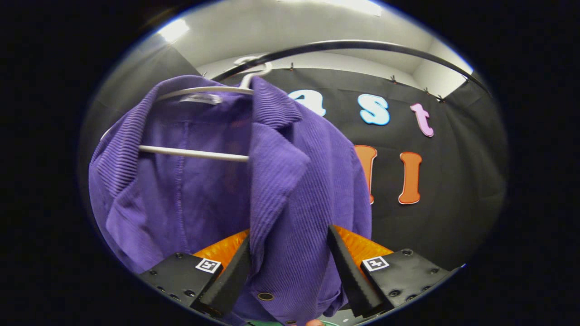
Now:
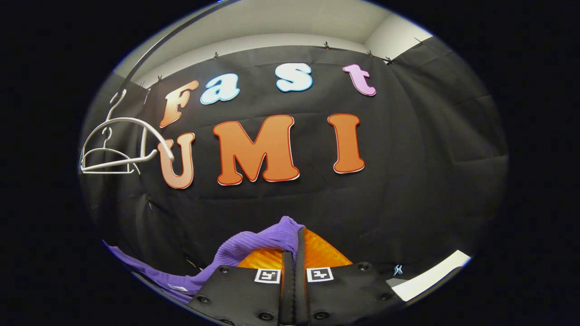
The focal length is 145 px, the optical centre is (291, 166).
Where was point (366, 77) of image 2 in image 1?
[427, 117]
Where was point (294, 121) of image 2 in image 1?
[376, 153]
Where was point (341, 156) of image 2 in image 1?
[405, 189]
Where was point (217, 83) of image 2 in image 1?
[299, 97]
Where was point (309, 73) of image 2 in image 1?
[386, 108]
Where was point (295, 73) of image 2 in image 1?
[375, 106]
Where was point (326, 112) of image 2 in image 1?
[399, 149]
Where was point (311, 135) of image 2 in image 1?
[388, 168]
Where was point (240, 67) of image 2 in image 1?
[323, 87]
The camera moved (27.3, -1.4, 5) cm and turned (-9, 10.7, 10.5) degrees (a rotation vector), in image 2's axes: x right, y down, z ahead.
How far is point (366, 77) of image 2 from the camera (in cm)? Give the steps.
Same point in image 1: (427, 117)
Lens distortion: too large to triangulate
Depth by eye: about 69.2 cm
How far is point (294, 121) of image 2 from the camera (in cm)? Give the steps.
Same point in image 1: (376, 153)
Lens distortion: too large to triangulate
Depth by eye: about 66.8 cm
